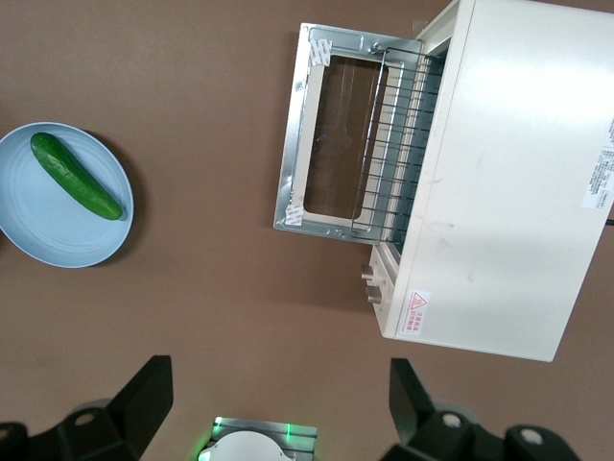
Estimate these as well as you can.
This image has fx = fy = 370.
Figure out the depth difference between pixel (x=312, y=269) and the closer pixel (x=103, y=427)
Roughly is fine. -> ~53 cm
